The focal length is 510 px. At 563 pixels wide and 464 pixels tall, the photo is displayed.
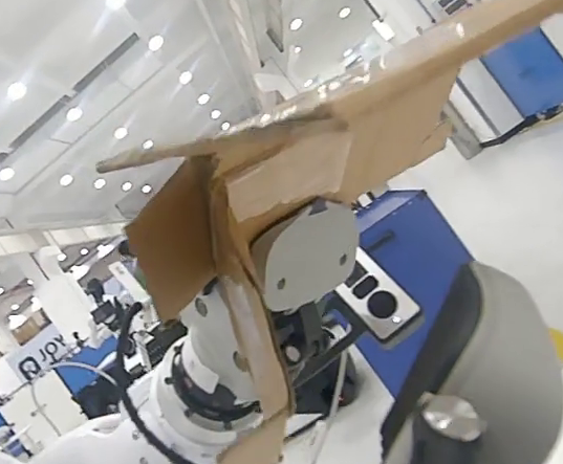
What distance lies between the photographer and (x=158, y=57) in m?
6.285

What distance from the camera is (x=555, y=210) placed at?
11.904 feet

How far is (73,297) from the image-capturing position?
5026mm

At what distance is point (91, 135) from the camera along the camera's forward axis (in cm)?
619.1

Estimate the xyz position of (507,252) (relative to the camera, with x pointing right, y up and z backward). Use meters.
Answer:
(1.396, -0.135, -3.477)

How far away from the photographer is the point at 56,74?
17.575ft

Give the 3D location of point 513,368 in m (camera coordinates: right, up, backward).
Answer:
(0.038, -0.022, -0.090)

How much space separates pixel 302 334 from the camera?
9.75 inches

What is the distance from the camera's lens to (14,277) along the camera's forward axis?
576.1cm

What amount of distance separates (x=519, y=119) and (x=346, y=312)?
6.575 m

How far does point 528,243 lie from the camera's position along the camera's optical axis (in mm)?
3396

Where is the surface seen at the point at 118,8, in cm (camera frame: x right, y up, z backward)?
(-166.3, 241.5, -533.2)

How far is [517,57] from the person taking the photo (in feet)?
19.187
